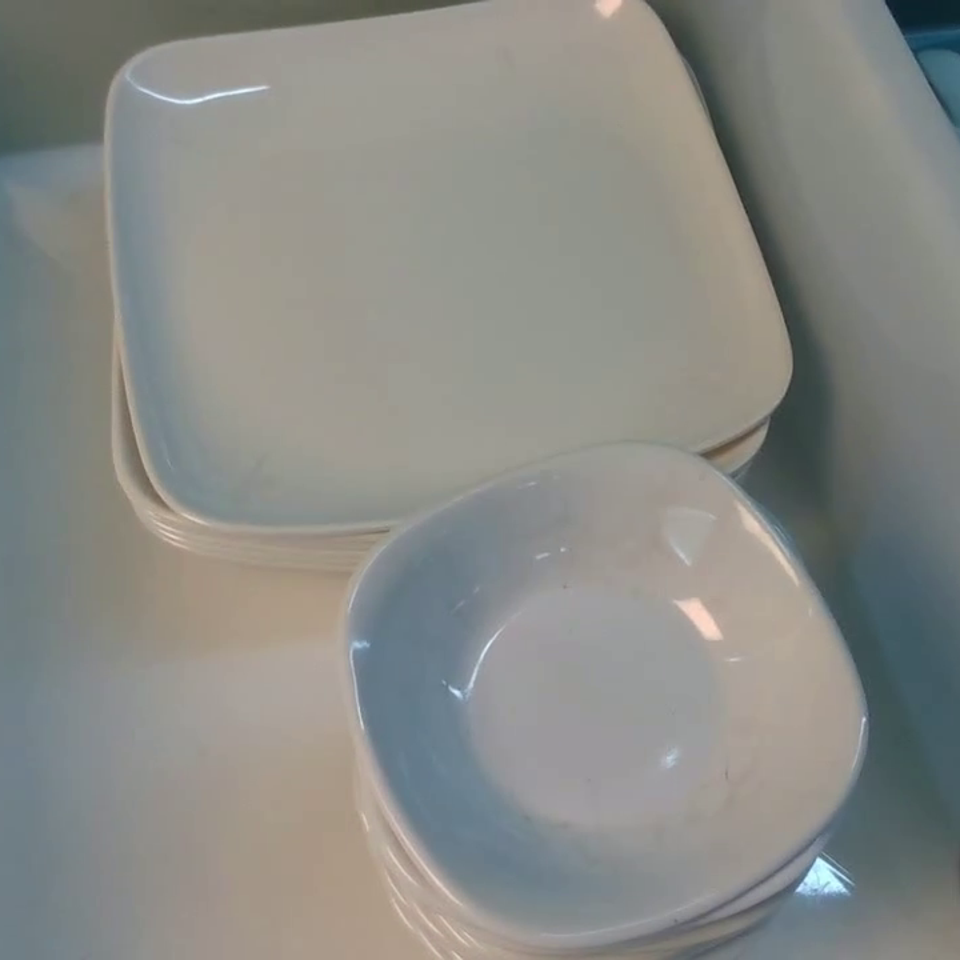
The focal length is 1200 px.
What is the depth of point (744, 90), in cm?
49.3
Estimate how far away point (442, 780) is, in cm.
30.4
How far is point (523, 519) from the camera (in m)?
0.338
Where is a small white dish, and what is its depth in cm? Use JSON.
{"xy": [610, 715], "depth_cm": 33.0}
